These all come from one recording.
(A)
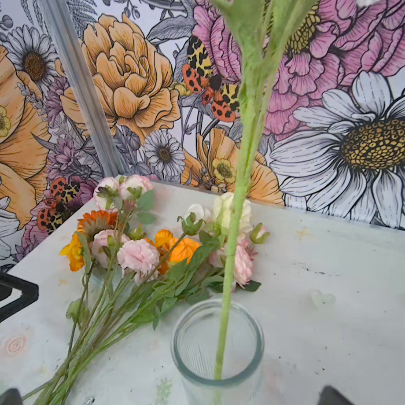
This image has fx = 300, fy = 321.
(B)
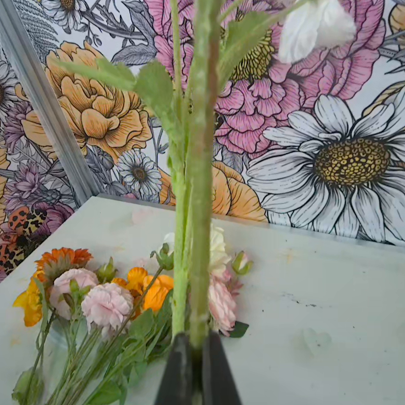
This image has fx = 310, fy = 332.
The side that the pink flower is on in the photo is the left.
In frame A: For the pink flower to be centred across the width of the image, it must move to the right.
